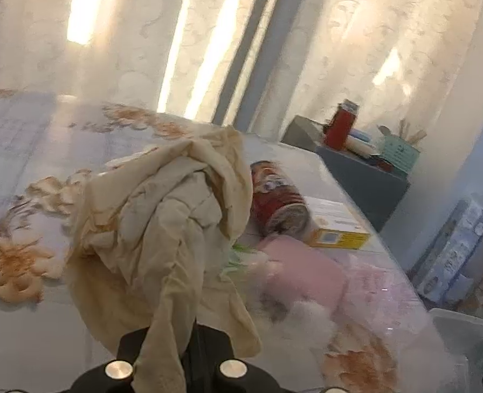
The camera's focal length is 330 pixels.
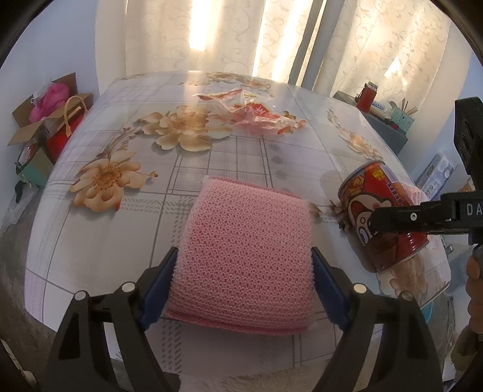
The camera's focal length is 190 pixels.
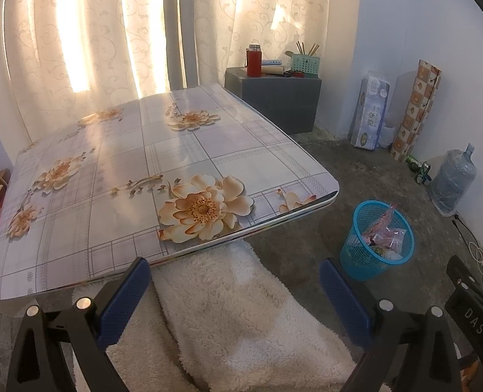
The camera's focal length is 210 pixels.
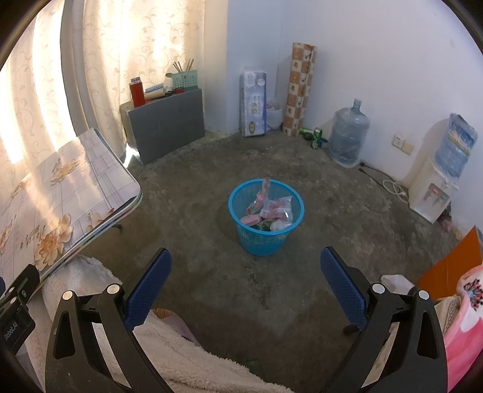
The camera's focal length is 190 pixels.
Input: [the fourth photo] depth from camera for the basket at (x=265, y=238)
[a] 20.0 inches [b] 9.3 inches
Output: [a]
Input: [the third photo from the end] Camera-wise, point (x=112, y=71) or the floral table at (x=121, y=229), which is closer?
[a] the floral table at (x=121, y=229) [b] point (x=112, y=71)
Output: [a]
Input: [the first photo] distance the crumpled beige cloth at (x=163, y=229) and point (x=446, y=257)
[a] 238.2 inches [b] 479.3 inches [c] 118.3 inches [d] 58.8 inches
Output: [d]
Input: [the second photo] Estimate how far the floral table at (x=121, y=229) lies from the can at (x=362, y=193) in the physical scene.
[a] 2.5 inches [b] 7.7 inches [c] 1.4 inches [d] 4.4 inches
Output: [b]
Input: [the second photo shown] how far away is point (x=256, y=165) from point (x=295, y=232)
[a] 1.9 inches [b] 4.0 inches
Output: [b]
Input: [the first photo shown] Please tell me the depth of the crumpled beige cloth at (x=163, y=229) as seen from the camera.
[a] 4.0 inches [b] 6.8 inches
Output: [a]
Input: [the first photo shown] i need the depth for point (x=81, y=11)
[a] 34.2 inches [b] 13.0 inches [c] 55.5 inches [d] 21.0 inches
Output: [a]
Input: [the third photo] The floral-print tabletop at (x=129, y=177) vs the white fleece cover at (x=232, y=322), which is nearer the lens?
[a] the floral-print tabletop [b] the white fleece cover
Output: [b]
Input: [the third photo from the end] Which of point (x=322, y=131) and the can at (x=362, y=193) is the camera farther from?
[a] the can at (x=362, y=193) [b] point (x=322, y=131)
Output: [b]
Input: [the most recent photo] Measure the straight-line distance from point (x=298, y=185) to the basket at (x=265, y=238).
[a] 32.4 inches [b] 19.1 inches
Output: [b]
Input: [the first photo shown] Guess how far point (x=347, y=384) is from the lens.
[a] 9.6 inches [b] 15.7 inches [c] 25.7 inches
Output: [a]
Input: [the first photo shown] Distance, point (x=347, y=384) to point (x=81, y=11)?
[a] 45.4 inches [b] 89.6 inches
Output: [a]
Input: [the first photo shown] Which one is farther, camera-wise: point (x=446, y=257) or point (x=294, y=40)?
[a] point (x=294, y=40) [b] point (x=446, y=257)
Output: [b]
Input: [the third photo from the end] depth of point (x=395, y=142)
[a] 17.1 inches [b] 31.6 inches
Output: [b]
